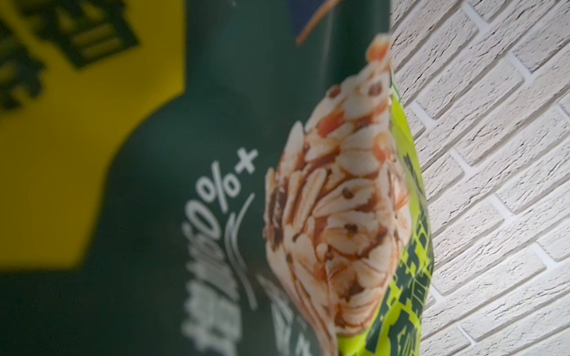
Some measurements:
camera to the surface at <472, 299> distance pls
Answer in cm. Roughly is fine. 51 cm
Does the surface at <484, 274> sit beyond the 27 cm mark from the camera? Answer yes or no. Yes
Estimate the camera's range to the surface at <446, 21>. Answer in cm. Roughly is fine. 46 cm
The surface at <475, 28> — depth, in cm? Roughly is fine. 45 cm
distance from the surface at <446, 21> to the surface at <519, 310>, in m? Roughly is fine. 0.45 m
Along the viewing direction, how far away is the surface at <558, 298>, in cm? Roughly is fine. 46 cm
